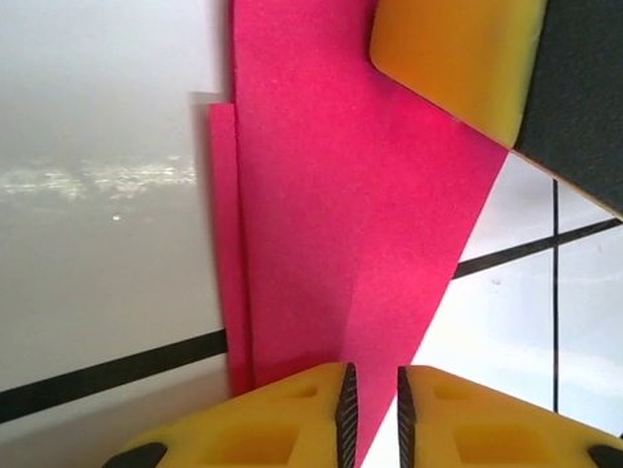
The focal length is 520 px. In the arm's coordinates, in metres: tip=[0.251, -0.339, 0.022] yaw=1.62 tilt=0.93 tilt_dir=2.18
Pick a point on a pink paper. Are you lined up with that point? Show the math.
Pink paper: pixel (366, 185)
Going straight down, the gripper lands at: (328, 371)
Gap right in the picture ~ 0.010 m
Gap up in the picture ~ 0.037 m
Picture right, in the arm's axes = (cos(yaw), sin(yaw)) = (cos(1.62), sin(1.62)) = (-0.049, 0.999)
Picture up, in the arm's axes = (-sin(yaw), cos(yaw)) = (-0.999, -0.049)
Move = gap right * picture right + gap up * picture up = 0.010 * (-0.049, 0.999) + 0.037 * (-0.999, -0.049) = (-0.037, 0.008) m
Goal = tip + move = (0.251, -0.339) + (-0.037, 0.008) = (0.214, -0.331) m
Distance to move = sqrt((-0.037)**2 + 0.008**2) = 0.038 m
Lined up (within 0.02 m)? 0.038 >= 0.02, so no
